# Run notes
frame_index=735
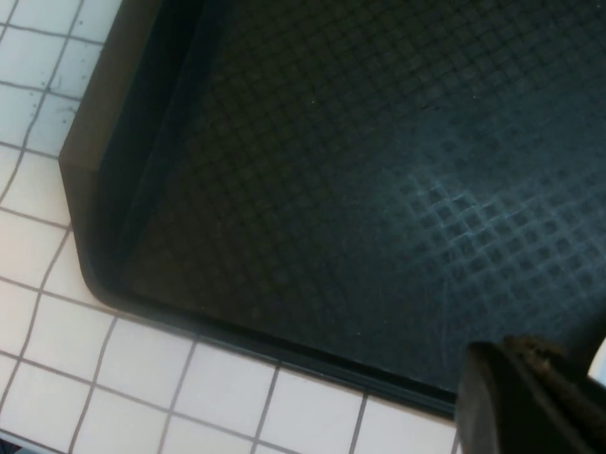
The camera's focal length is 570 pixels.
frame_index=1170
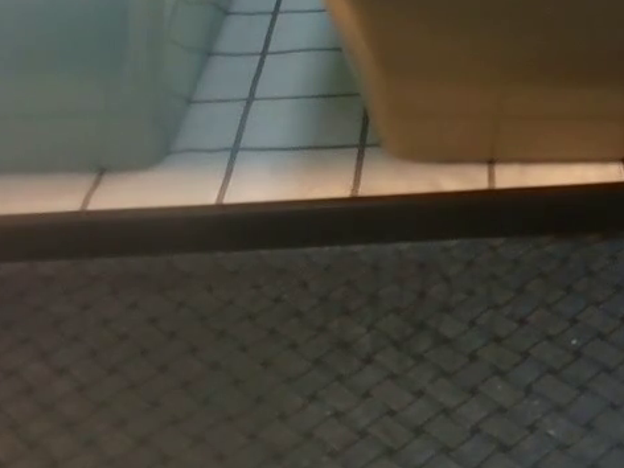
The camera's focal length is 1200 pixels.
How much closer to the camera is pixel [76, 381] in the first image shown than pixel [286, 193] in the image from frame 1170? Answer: 11.2 cm.
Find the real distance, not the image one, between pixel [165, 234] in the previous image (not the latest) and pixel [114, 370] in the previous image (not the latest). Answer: Around 8.1 cm.
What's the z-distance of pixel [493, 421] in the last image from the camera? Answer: Around 32.3 cm.
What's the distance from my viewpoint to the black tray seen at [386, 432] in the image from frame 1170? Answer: Around 32.6 cm.
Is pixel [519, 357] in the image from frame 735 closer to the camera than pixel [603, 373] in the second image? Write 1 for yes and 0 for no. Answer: 1
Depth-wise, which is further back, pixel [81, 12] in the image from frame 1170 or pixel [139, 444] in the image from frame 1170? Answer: Pixel [81, 12] in the image from frame 1170.
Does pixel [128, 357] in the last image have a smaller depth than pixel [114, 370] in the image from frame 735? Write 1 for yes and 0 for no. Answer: 0
